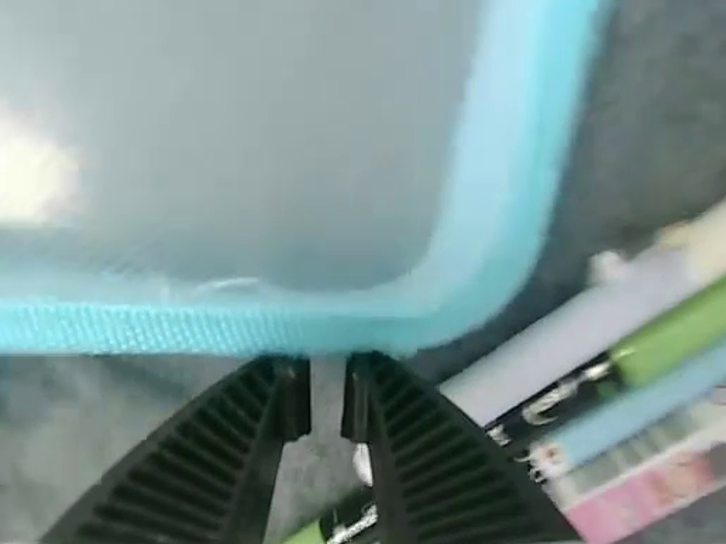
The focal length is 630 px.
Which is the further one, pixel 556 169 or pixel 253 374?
pixel 556 169

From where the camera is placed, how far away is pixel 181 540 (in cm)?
8.1

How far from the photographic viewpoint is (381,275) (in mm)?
145

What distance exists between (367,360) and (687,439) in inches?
3.16

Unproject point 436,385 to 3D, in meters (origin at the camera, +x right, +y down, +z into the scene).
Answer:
(0.018, 0.028, 0.156)

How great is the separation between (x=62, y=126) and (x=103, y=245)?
0.085ft

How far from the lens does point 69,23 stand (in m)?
0.123

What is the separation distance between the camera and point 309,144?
0.441ft

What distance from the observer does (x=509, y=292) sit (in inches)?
5.77

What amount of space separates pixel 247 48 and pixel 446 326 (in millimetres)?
70

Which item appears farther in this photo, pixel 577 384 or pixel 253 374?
pixel 577 384

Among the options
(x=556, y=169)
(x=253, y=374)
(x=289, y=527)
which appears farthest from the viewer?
(x=289, y=527)

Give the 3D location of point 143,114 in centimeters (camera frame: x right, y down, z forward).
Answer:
(-4.5, -3.2, 13.0)

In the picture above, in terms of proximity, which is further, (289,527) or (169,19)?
(289,527)

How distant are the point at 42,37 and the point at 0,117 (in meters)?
0.019

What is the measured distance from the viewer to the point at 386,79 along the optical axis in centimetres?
13.1

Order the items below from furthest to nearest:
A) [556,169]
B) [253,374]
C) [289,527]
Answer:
[289,527], [556,169], [253,374]

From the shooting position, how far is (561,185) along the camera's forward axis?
0.142 metres

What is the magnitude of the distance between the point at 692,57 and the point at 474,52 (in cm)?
4.8

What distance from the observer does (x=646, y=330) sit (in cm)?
14.4

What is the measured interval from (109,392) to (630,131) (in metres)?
0.132

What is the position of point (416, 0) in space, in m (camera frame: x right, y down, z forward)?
(0.011, -0.054, 0.127)

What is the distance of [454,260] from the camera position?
141mm
